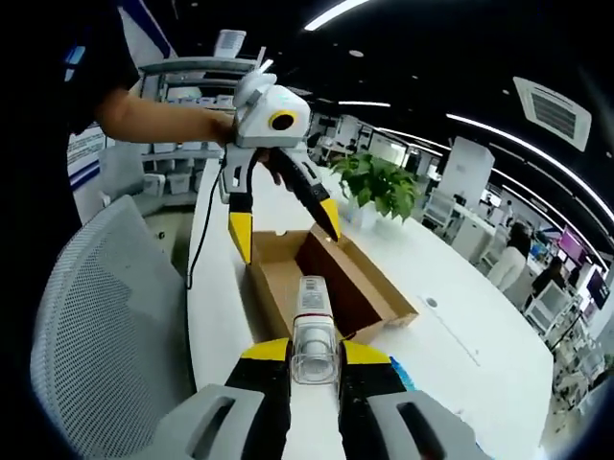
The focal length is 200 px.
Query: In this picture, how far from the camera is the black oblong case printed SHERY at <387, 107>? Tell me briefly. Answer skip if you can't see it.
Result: skip
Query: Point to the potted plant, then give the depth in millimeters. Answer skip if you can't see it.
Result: <379, 187>, 692 millimetres
